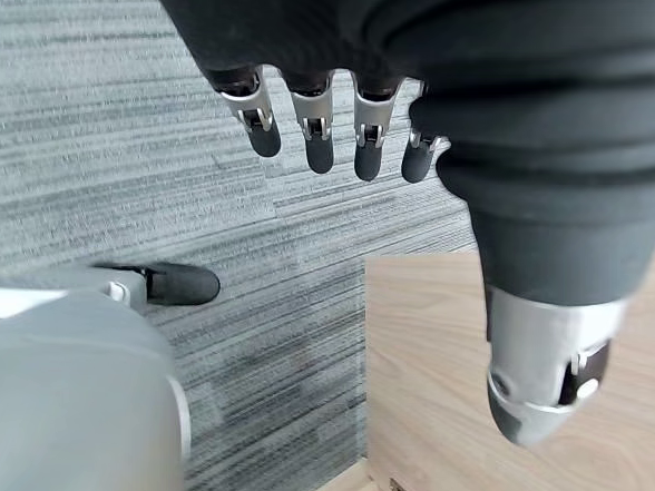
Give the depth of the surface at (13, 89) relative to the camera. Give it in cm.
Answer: 49.6
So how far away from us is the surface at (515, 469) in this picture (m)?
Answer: 0.357
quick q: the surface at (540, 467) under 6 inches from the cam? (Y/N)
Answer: N
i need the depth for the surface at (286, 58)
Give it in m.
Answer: 0.077
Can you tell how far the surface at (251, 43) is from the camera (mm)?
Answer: 74
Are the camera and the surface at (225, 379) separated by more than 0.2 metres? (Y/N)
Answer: Y
